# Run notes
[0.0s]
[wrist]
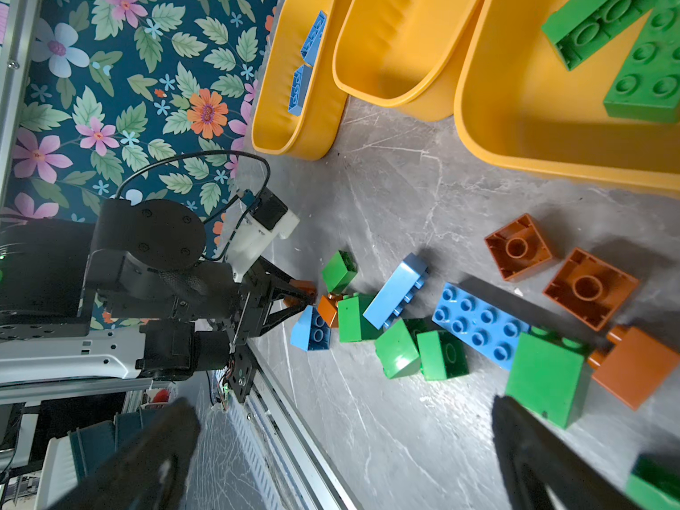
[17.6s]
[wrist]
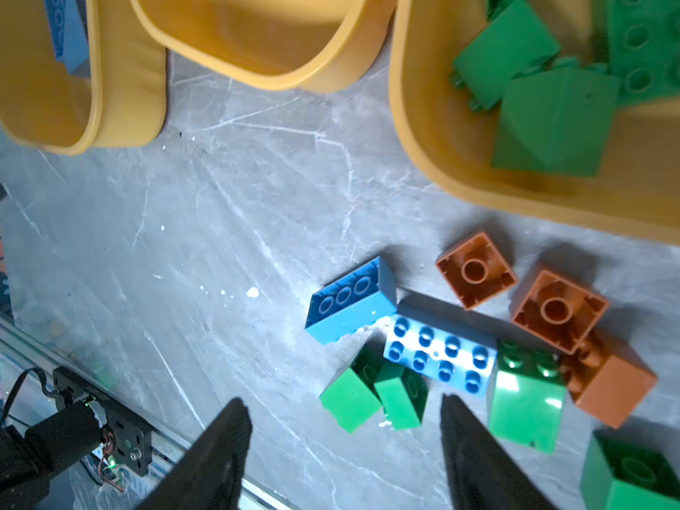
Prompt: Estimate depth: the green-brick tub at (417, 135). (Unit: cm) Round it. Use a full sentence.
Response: The green-brick tub at (417, 135) appears at a camera distance of 13cm.

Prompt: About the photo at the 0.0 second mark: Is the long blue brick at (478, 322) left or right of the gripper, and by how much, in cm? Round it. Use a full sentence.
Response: With respect to the gripper tips, the lateral displacement of the long blue brick at (478, 322) is 10cm right.

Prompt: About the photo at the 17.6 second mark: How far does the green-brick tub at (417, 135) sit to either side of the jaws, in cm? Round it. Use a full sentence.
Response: Measured left/right from the fingertips, the green-brick tub at (417, 135) sits 4cm right.

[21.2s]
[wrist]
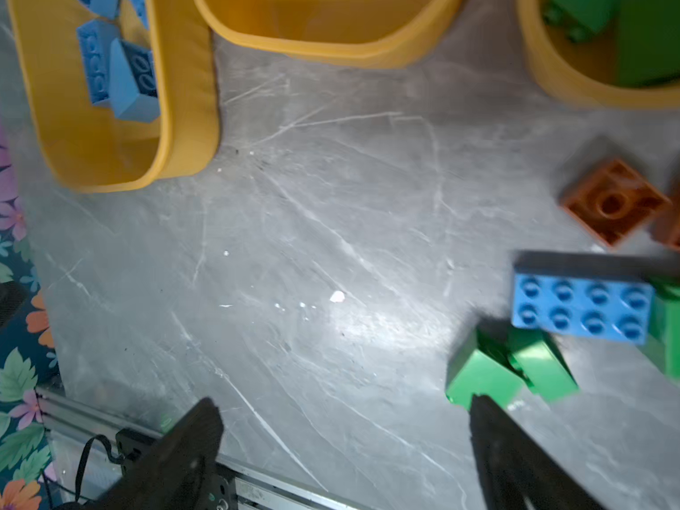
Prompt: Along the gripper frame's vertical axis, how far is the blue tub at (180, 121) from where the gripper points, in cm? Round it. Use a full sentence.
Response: In the gripper's frame, the blue tub at (180, 121) sits relative to its pointing line, up or down, at 6cm up.

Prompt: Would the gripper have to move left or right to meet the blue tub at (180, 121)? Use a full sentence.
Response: To grasp the blue tub at (180, 121), the jaws have to slide left.

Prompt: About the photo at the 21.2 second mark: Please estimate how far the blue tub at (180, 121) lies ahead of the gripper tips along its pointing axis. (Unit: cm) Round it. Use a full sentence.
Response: Along where the gripper points, the separation between its tips and the blue tub at (180, 121) is 17cm.

